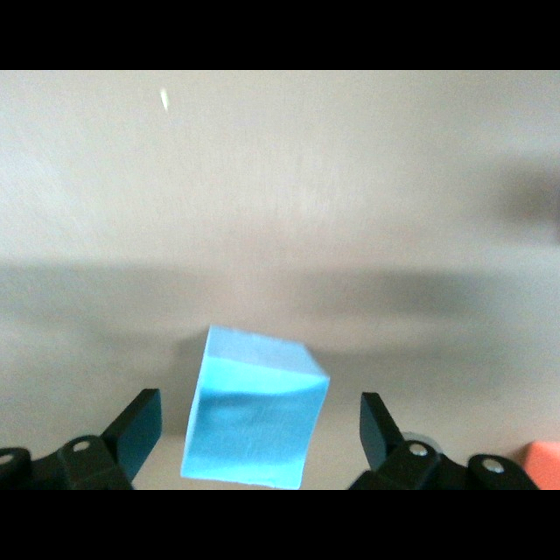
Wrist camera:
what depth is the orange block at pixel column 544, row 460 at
0.259 metres
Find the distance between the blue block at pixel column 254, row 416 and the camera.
0.156 metres
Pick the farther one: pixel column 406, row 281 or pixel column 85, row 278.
Pixel column 406, row 281
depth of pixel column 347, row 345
0.228 metres
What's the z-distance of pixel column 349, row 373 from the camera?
0.230 metres
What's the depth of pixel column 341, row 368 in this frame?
0.228 metres
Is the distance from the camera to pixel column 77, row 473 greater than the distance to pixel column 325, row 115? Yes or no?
No
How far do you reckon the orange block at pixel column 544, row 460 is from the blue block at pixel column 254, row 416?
0.249 metres
